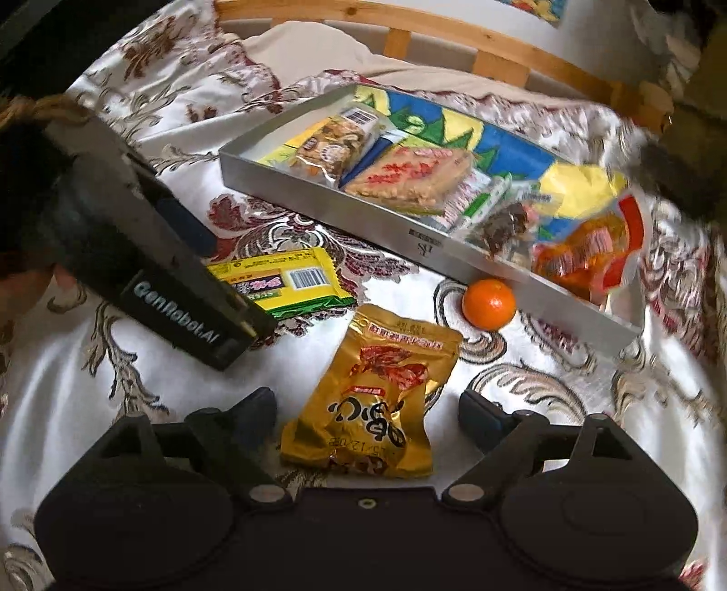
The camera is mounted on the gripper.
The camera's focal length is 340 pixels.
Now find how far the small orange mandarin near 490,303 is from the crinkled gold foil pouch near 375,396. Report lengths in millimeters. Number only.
97

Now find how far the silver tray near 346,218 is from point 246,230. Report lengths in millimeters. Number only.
75

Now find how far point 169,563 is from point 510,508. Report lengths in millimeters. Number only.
56

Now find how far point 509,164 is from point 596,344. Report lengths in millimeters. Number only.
242

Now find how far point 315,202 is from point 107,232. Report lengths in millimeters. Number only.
184

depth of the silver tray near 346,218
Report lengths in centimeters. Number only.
23.4

